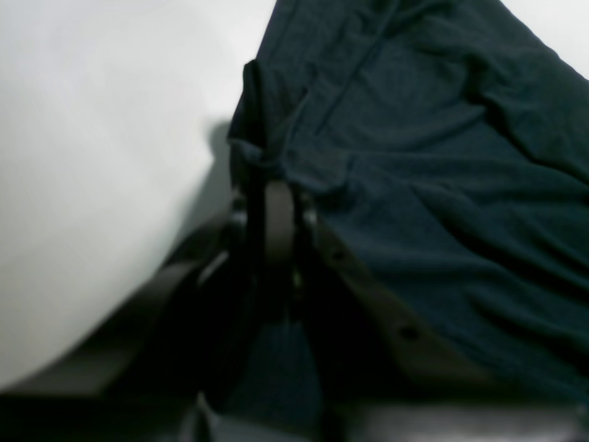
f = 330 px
**Which is at less depth: the spot at pixel x=188, y=106 or the spot at pixel x=559, y=83? Reply in plain English.**
The spot at pixel x=188, y=106 is nearer the lens.

**Which is at less depth: the spot at pixel x=458, y=22 or the spot at pixel x=223, y=101? Reply in plain English.**
The spot at pixel x=223, y=101 is nearer the lens.

**What's the depth of the spot at pixel x=216, y=70 in this frame? Reply in plain English.**
Close to 230 millimeters.

**Where along the depth axis is the spot at pixel x=435, y=215, counting from the camera? Reply in plain English.**
Depth: 255 millimeters.

**how far away is the spot at pixel x=188, y=106 from the spot at pixel x=458, y=22
Reply in plain English.**
About 259 millimeters.

**Determine whether the spot at pixel x=370, y=205 is positioned at a distance of less than 100 millimeters from the camera.**
No

**How much distance lies between the spot at pixel x=370, y=205 and the spot at pixel x=559, y=83, point to point? Reply in plain English.**
Just about 254 millimeters.

